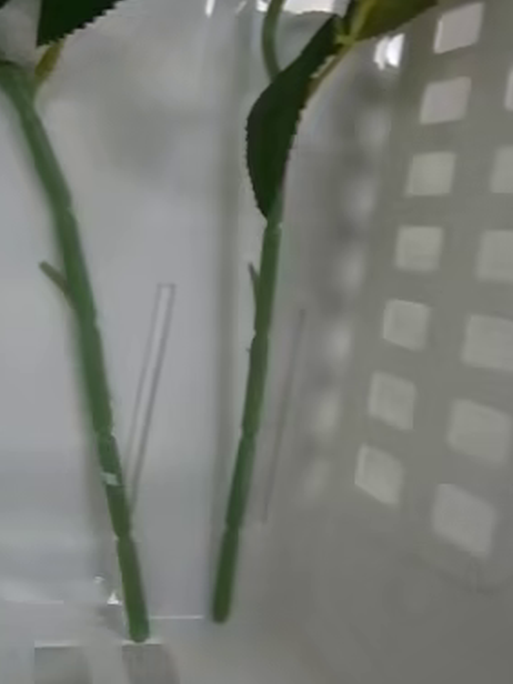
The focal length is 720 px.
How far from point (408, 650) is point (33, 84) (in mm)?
196

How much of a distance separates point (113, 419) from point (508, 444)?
0.379 ft

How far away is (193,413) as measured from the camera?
0.23 meters

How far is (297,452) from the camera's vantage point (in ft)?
0.81

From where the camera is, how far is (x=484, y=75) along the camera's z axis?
21.4 cm

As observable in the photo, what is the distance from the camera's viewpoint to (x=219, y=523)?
241mm

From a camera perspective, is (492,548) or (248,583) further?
(248,583)

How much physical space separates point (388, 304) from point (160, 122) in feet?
0.32

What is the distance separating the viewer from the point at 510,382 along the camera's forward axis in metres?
0.20

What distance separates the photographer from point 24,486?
0.718ft

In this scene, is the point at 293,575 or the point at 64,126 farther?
the point at 293,575

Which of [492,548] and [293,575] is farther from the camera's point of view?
[293,575]

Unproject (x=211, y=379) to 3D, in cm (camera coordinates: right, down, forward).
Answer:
(-1.4, 1.1, 23.3)

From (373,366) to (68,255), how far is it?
0.352 feet

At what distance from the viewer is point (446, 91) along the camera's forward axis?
227 mm

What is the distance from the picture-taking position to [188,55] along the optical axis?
0.21 metres

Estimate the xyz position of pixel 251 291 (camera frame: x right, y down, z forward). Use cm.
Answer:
(-0.1, -1.7, 23.4)

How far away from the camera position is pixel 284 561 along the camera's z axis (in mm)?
253

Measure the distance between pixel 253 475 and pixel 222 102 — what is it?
0.401ft

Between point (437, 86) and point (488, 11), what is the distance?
1.10 inches

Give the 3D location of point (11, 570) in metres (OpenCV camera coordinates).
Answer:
(-0.073, 0.067, 0.221)
